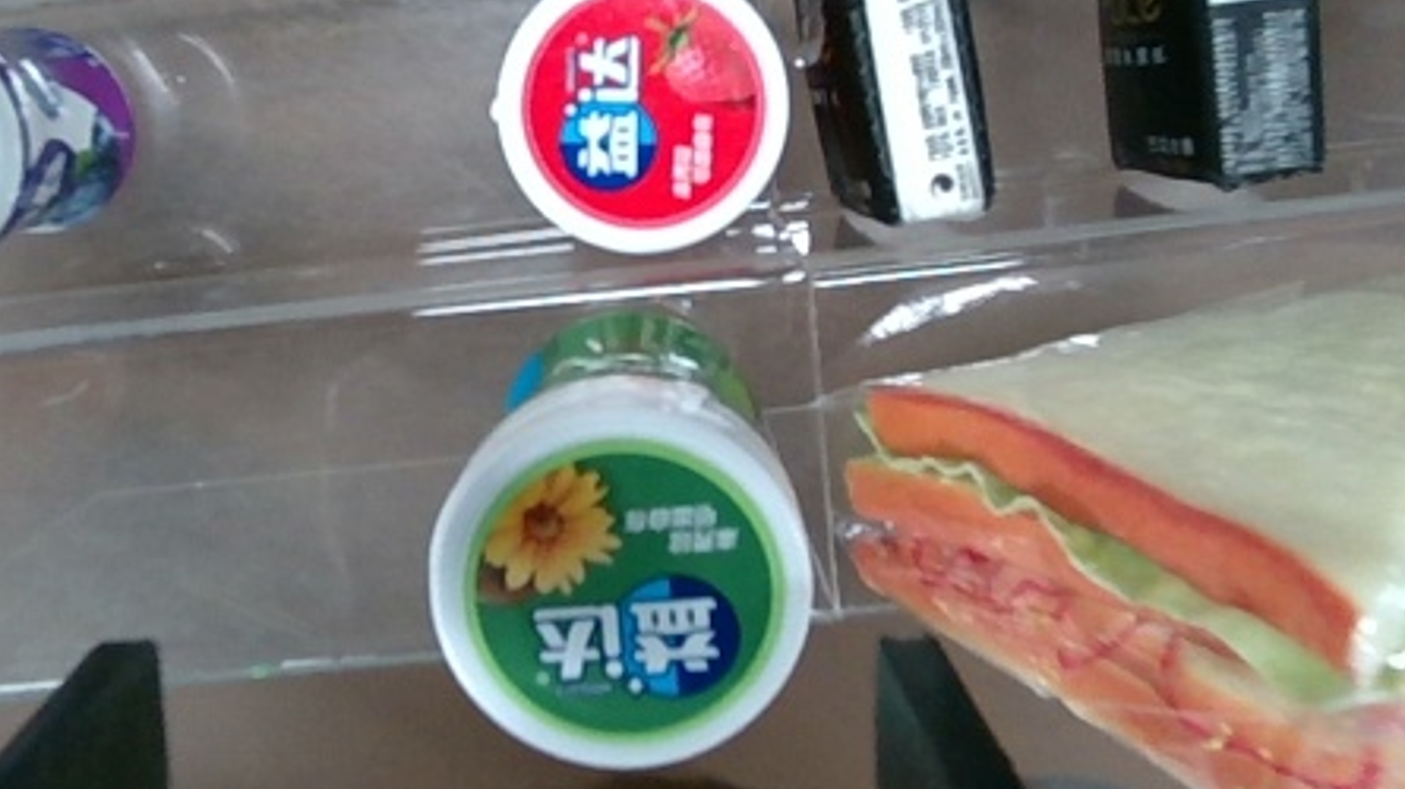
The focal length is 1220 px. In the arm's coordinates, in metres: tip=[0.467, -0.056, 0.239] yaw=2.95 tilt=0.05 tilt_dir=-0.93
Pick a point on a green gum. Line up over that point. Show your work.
Green gum: at (620, 569)
Going straight down, the gripper lands at: (544, 592)
Error right in the picture ~ 0.011 m
Error up in the picture ~ 0.003 m
Picture right, in the arm's axes = (cos(yaw), sin(yaw)) = (cos(2.95), sin(2.95)) = (-0.982, 0.190)
Picture up, in the arm's axes = (-sin(yaw), cos(yaw)) = (-0.190, -0.982)
Move = error right * picture right + error up * picture up = 0.011 * (-0.982, 0.190) + 0.003 * (-0.190, -0.982) = (-0.011, -0.001) m
Goal = tip + move = (0.467, -0.056) + (-0.011, -0.001) = (0.456, -0.057) m
Distance to move = sqrt((-0.011)**2 + (-0.001)**2) = 0.011 m
Lined up already (within 0.02 m)? 0.011 < 0.02, so yes
